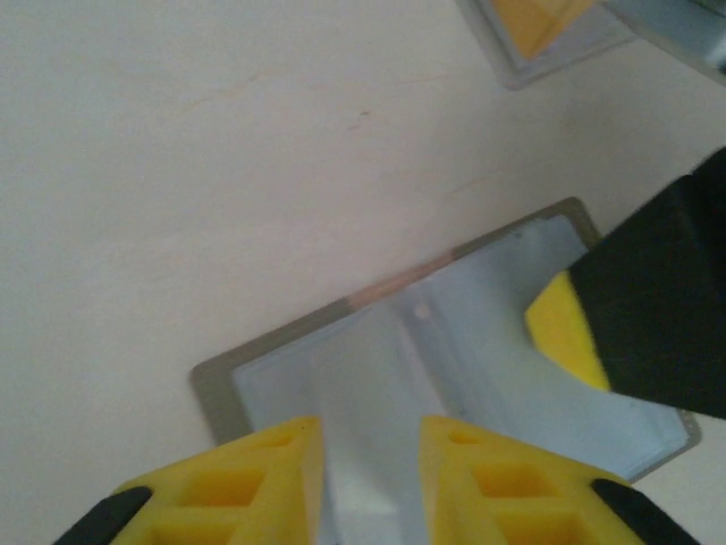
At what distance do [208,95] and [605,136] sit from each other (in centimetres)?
16.1

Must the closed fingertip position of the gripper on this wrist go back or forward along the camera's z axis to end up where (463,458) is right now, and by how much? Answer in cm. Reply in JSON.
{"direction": "back", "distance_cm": 2.3}

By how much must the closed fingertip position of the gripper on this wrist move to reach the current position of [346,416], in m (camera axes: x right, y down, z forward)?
(-0.007, 0.015, 0.059)

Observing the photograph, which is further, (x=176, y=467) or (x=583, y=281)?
(x=583, y=281)

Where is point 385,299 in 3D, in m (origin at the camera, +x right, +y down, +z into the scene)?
(0.008, 0.010, 0.162)

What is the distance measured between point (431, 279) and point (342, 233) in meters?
0.037

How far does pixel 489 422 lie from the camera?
6.23 inches

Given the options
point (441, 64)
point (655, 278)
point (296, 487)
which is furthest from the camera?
point (441, 64)

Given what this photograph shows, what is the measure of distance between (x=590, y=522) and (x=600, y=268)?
81mm

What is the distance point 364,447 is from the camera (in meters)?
0.152

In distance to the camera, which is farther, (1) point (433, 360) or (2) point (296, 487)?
(1) point (433, 360)

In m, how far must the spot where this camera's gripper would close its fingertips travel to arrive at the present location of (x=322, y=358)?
0.064

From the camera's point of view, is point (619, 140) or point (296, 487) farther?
point (619, 140)

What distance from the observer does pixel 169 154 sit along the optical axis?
0.526ft

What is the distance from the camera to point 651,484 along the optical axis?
0.538 feet

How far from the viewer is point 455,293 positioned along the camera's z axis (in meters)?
0.165

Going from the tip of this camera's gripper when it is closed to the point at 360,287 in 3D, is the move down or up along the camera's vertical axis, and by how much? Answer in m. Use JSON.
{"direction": "up", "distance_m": 0.029}

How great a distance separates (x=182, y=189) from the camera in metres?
0.159

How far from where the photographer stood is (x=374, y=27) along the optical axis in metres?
0.180

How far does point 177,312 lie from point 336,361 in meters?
0.057

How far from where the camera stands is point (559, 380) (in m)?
0.164

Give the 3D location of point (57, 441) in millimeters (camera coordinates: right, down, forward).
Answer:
(-98, 54, 140)

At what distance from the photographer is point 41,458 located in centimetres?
13.9

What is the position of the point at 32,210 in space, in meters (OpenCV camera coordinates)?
(-0.113, -0.021, 0.151)

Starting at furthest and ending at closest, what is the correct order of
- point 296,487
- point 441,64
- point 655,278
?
1. point 441,64
2. point 655,278
3. point 296,487

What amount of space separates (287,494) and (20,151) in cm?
16.0
